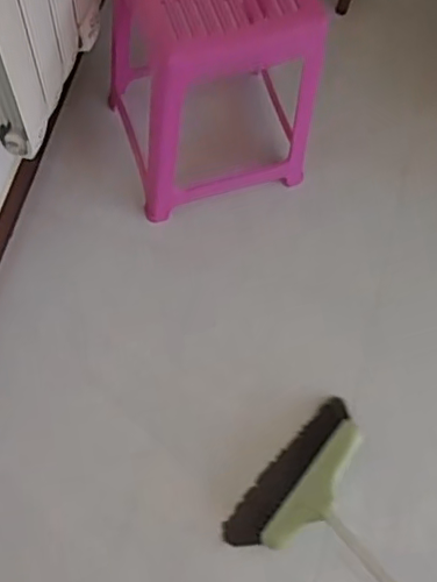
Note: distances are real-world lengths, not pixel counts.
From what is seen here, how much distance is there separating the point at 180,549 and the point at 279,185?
0.806 metres

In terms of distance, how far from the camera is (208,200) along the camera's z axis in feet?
5.034

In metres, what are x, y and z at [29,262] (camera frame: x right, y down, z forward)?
(-0.411, -0.062, 1.484)

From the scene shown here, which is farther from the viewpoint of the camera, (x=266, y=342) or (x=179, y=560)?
(x=266, y=342)

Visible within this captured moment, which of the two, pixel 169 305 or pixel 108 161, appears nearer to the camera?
pixel 169 305

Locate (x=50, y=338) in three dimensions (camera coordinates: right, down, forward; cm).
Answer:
(-34.0, 9.5, 137.5)

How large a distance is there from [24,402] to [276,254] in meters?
0.638

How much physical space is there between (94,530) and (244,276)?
2.038 feet

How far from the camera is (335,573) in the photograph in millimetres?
1298

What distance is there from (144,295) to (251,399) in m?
0.314

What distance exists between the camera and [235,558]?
1.283m

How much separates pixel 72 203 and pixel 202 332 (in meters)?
0.436

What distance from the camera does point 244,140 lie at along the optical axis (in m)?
1.708

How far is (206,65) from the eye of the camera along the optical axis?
3.812ft

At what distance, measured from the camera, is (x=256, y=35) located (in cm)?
117.3

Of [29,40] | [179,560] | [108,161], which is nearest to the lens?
[29,40]

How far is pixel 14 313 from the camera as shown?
1410 mm

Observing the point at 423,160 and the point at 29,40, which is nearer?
the point at 29,40

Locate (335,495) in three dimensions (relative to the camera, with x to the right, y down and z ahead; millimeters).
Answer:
(204, 358, 1201)

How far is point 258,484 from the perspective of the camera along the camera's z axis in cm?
132.0

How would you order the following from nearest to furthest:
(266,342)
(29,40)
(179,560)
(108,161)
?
(29,40), (179,560), (266,342), (108,161)

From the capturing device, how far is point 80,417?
50.86 inches

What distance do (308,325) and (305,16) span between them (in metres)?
0.604
